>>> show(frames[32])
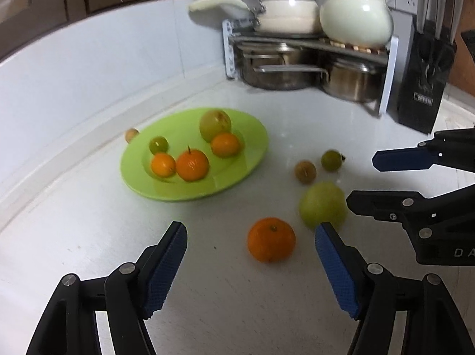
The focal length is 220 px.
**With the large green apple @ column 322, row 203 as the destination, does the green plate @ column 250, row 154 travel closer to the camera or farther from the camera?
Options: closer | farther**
closer

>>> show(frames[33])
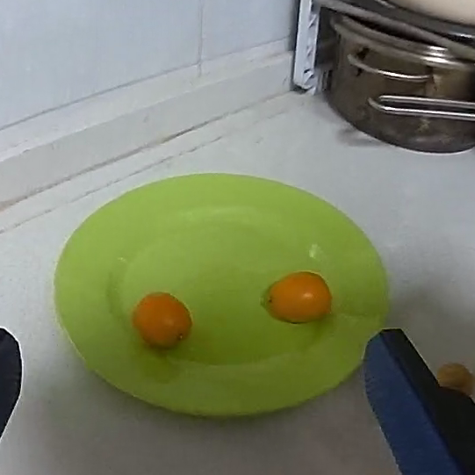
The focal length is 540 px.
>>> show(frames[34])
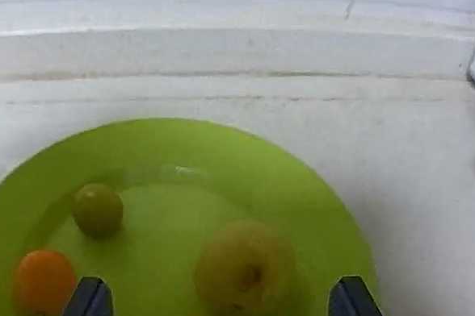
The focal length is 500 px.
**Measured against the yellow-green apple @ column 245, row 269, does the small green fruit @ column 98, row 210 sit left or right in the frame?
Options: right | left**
left

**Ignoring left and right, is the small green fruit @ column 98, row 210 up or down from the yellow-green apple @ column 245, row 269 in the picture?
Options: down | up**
up

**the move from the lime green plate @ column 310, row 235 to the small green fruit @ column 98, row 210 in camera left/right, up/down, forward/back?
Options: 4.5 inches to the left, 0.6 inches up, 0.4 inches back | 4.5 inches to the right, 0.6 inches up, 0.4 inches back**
4.5 inches to the left, 0.6 inches up, 0.4 inches back

